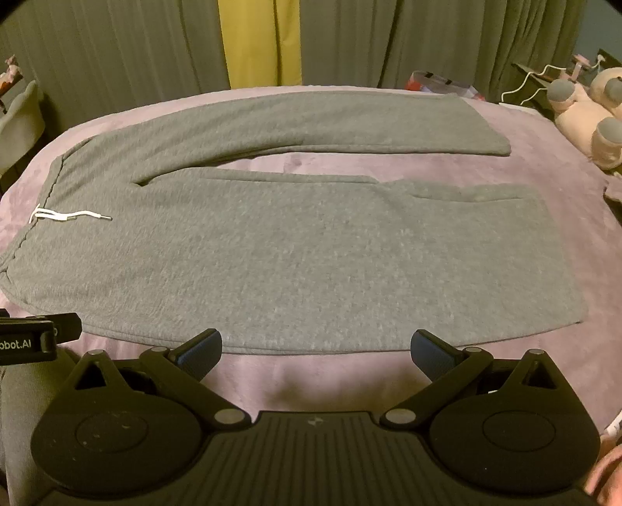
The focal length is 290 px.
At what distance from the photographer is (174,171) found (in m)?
0.30

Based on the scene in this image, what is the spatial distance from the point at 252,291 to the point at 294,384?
7.9 centimetres

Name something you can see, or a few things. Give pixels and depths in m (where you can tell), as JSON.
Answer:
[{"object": "pink plush toy", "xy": [583, 116]}, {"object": "yellow strip", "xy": [258, 42]}, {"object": "bed", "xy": [583, 217]}, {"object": "grey pants", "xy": [295, 249], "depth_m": 0.244}, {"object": "white cable", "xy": [525, 80]}]

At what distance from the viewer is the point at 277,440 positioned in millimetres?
49

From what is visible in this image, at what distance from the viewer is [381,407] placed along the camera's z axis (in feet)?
0.59

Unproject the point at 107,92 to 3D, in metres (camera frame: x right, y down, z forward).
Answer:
(-0.988, -0.840, 0.924)

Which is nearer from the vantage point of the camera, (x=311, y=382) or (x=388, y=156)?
(x=311, y=382)

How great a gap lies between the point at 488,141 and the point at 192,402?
448 mm

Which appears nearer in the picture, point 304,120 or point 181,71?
point 304,120

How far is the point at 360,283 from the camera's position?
22.7 centimetres

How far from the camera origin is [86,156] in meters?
0.33

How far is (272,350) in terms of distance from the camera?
0.662ft

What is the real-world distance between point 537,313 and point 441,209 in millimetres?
140

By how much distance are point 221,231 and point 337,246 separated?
0.11 m

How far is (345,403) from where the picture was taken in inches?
7.24

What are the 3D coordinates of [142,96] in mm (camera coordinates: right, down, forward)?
(-800, -804, 1004)

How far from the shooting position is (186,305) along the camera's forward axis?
0.22 metres

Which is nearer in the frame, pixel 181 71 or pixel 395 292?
pixel 395 292
